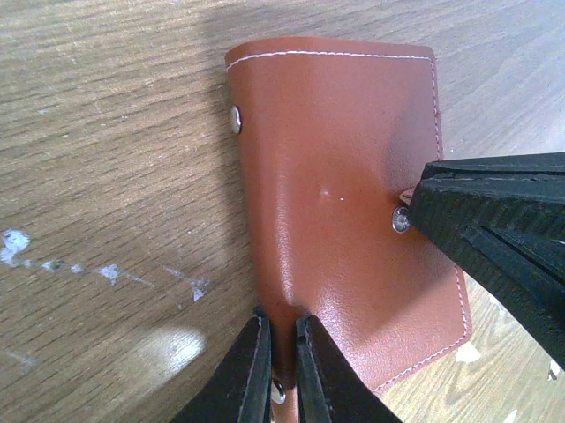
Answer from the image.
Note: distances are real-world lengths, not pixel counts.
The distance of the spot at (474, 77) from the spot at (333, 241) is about 12.5 centimeters.
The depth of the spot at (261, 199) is 8.3 centimeters.
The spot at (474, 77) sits 16.0 centimeters from the camera.
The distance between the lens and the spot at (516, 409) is 20.0 centimeters.
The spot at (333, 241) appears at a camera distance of 9.3 centimeters.
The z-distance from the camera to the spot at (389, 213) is 10.3 centimeters.
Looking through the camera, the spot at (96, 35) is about 7.3 centimeters away.
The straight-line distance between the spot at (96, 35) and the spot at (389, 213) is 8.7 centimeters.
